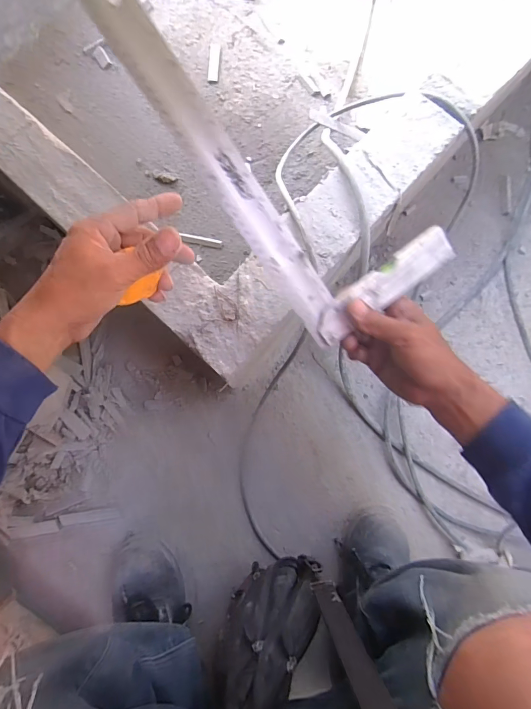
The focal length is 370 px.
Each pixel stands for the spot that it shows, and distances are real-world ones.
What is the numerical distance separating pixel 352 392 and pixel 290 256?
1.183ft

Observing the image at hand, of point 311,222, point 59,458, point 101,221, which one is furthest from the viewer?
point 59,458

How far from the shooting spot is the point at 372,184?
525mm

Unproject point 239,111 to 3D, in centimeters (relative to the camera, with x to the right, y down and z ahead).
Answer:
(-5.3, -48.4, 74.3)

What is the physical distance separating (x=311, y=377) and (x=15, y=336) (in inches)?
18.70

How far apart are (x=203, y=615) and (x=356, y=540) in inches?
11.03

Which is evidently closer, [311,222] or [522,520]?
[522,520]

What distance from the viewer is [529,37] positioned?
59.9 cm

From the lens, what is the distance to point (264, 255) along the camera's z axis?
36.1 centimetres

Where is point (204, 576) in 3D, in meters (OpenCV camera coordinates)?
(-0.101, 0.370, 0.620)

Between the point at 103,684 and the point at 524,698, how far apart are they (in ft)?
1.028

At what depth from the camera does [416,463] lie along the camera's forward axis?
65.3 centimetres

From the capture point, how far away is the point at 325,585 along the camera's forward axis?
424mm

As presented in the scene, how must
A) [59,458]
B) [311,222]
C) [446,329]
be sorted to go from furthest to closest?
[446,329]
[59,458]
[311,222]

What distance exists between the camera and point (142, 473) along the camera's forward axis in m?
0.645

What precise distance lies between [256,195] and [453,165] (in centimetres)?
58.9

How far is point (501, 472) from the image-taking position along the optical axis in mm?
349

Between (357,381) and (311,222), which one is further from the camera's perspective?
(357,381)

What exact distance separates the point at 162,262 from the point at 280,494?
1.572 feet

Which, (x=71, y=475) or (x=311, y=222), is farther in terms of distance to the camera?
(x=71, y=475)

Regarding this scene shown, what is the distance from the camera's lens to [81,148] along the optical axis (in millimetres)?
719

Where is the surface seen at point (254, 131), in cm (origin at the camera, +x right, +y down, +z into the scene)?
(-2.2, -44.3, 74.0)

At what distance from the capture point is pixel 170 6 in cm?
77.4
